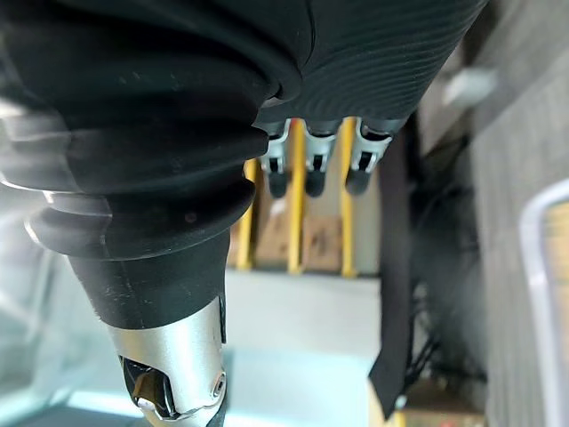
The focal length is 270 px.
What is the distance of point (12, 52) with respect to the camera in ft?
0.128

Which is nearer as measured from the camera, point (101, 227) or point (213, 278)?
point (101, 227)

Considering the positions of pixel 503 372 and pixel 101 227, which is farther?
pixel 503 372

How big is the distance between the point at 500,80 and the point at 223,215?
1278 mm

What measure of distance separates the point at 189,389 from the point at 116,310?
0.036m

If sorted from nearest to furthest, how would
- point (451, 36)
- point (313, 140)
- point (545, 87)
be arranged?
point (451, 36) < point (313, 140) < point (545, 87)

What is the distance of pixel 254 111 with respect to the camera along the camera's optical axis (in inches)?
2.54

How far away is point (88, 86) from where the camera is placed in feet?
0.136

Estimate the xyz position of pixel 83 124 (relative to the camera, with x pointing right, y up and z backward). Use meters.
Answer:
(-0.033, 0.017, -0.045)

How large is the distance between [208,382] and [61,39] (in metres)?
0.094

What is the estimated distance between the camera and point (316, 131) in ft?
0.369

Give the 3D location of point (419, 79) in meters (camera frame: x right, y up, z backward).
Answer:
(0.040, 0.041, -0.075)

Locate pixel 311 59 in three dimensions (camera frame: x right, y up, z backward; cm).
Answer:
(0.8, 3.7, -6.0)

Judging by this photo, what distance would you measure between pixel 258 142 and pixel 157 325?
0.182ft

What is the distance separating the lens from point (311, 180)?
153 millimetres

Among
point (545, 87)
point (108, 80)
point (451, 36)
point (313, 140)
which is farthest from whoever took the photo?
point (545, 87)

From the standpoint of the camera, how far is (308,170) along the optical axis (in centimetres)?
15.2

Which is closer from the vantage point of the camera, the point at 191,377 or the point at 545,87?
the point at 191,377

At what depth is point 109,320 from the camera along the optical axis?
0.237ft

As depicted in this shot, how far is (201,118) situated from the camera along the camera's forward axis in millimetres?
55

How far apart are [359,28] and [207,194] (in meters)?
0.048

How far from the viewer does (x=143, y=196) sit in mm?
55
